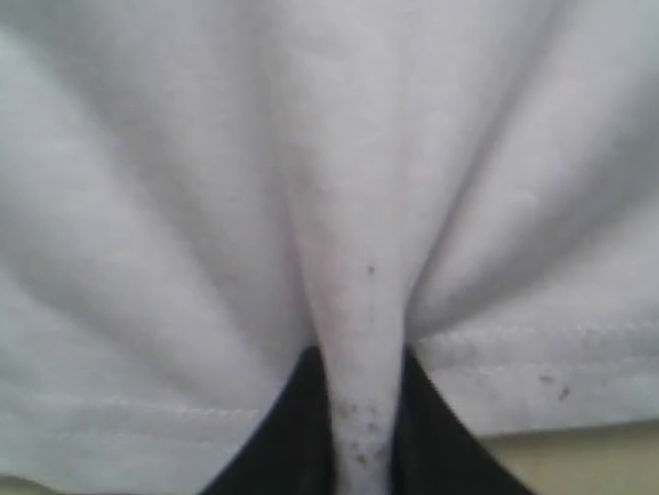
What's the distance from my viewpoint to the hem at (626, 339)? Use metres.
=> Roughly 0.12 metres.
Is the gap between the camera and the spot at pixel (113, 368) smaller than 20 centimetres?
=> Yep
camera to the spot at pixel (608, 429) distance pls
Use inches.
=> The camera is 5 inches from the spot at pixel (608, 429).
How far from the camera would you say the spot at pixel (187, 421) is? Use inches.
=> Somewhere near 5 inches.
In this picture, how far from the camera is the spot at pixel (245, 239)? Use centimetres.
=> That's 11 centimetres.
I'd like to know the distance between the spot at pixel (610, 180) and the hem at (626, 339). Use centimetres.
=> My estimate is 3 centimetres.
